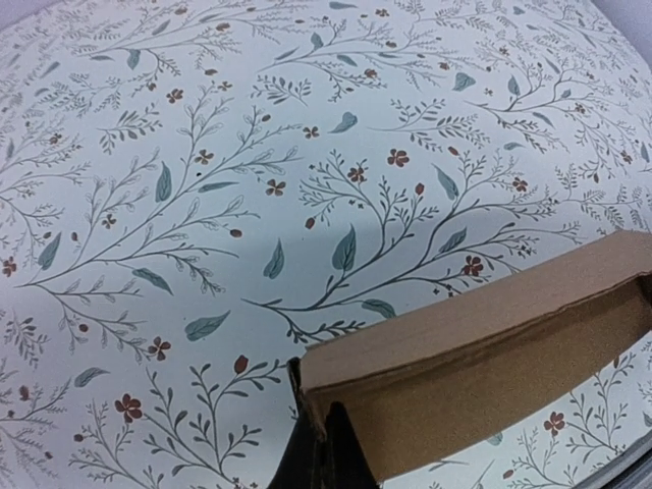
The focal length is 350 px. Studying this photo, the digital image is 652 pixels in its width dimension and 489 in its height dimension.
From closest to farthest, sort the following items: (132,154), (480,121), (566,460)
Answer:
(566,460) < (132,154) < (480,121)

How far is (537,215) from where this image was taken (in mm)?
239

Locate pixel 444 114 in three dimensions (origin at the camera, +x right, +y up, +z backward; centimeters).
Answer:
(10.3, 10.6, -27.0)

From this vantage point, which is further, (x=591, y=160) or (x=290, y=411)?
(x=591, y=160)

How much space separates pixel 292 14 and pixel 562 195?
31.8 cm

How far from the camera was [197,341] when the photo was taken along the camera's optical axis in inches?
7.83

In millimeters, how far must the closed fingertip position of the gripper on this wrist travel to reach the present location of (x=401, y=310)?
128

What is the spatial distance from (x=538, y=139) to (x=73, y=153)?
0.418m

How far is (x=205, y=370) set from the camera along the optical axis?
0.193 metres

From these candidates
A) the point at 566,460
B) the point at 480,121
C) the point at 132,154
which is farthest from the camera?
the point at 480,121

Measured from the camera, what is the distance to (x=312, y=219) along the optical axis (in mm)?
231

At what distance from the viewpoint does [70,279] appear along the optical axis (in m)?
0.208

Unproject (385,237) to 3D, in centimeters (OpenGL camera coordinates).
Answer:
(4.2, 0.1, -22.8)

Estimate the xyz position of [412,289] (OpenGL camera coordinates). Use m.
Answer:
(0.057, -0.032, -0.215)

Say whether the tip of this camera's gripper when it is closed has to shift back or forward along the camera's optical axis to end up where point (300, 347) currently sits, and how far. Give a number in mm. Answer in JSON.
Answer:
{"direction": "forward", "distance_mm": 108}

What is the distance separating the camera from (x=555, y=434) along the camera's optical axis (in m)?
0.179

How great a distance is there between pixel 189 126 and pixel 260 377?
0.197 metres

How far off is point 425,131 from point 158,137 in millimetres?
216

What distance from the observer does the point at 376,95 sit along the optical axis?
0.274 m

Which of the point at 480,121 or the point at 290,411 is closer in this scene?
the point at 290,411

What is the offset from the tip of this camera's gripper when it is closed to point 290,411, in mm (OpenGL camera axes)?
(-19, -48, -95)

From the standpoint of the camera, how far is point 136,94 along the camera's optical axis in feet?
0.888

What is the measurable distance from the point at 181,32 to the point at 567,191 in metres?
0.409

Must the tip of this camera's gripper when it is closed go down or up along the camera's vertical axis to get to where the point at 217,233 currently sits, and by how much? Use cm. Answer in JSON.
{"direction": "up", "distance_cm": 5.6}

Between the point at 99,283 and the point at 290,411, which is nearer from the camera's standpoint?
the point at 290,411

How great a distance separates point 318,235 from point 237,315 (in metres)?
0.072

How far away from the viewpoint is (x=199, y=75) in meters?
0.278
